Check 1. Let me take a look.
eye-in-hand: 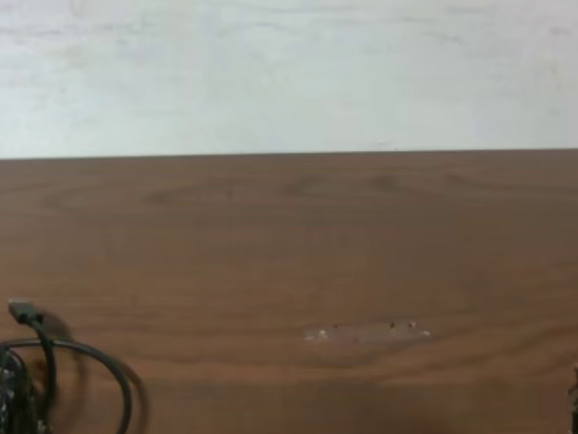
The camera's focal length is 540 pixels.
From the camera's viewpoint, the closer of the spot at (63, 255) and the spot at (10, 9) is the spot at (63, 255).
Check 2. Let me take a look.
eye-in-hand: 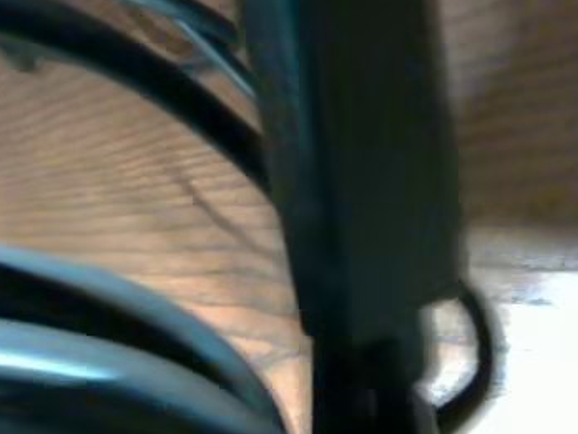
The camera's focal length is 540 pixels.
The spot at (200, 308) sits 18.2 cm from the camera.
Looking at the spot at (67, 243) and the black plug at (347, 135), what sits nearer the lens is the black plug at (347, 135).
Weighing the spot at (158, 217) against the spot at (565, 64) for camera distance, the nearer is the spot at (565, 64).
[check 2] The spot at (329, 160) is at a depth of 6.5 cm.
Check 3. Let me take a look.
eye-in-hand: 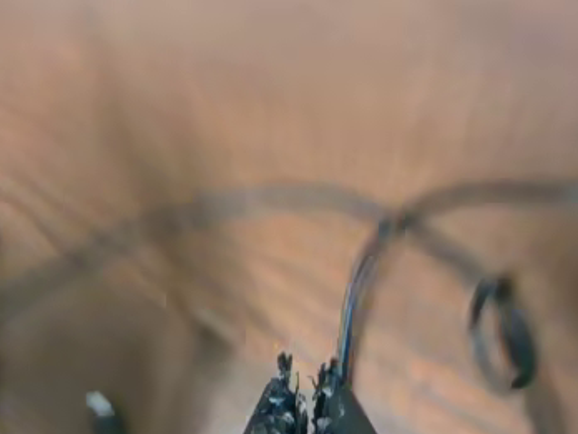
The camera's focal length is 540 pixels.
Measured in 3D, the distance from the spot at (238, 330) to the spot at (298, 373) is 4.0 cm.
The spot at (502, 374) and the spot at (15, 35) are 42.7 cm apart.
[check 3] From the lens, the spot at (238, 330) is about 28.0 cm away.
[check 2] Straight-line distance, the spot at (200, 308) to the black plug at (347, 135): 12.9 cm.
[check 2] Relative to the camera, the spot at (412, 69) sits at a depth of 6.8 cm.
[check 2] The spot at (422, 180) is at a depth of 7.0 cm.
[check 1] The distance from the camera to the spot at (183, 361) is 34.0 cm.
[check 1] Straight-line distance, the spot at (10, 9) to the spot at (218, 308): 39.0 cm.
